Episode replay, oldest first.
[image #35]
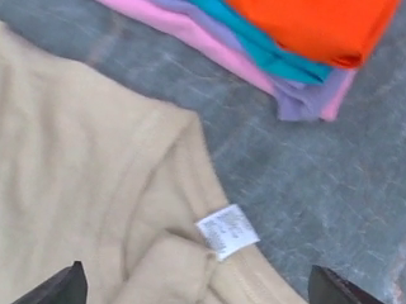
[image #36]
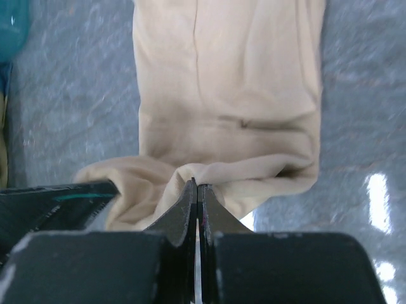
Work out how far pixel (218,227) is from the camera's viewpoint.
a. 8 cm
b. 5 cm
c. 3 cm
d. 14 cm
a
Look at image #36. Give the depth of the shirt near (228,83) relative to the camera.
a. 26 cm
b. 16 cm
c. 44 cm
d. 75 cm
a
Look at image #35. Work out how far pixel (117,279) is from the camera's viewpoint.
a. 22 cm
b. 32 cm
b
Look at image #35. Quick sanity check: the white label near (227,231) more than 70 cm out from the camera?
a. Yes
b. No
b
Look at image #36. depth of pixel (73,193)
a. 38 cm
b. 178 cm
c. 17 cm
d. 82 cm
c
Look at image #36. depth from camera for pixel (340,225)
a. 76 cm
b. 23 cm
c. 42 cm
b
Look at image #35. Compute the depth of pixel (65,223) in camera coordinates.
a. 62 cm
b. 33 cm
b
